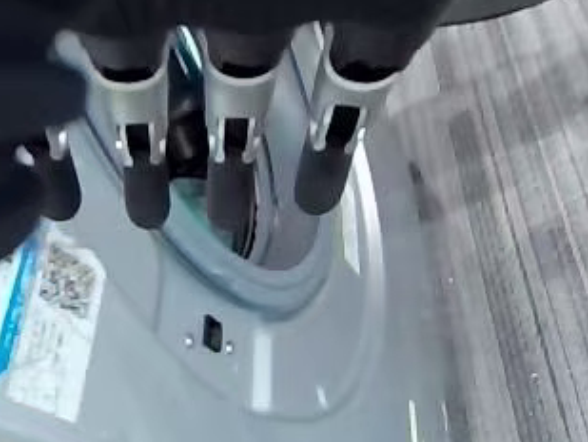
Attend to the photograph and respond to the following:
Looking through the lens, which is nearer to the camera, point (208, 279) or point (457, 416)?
point (208, 279)

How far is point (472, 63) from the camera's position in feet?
2.957

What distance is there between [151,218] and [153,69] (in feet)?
0.177

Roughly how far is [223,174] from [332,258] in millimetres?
349

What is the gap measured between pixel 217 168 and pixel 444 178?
0.666 meters

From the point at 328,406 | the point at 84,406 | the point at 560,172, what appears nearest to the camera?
the point at 84,406

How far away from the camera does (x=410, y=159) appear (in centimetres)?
86.0

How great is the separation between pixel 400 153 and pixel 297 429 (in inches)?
22.96

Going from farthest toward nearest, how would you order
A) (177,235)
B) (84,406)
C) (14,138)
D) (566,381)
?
1. (566,381)
2. (177,235)
3. (84,406)
4. (14,138)

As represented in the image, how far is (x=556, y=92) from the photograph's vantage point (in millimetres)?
801

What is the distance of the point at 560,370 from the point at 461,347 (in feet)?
0.323

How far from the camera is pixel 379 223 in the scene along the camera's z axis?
2.185 ft

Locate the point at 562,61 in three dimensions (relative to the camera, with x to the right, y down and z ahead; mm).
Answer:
(321, -183, 824)

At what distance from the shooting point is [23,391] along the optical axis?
7.21 inches

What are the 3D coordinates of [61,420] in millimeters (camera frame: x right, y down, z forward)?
(-81, 68, 193)

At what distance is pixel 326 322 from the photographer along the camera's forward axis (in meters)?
0.452

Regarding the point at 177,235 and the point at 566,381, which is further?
the point at 566,381

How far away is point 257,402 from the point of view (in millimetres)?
317

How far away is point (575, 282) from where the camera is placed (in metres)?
0.644

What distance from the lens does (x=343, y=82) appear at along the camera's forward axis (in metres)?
0.129

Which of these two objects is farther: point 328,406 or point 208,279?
point 328,406

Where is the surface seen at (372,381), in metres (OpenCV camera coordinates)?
(0.066, 0.133, 0.490)

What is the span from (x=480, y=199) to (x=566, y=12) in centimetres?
28.1
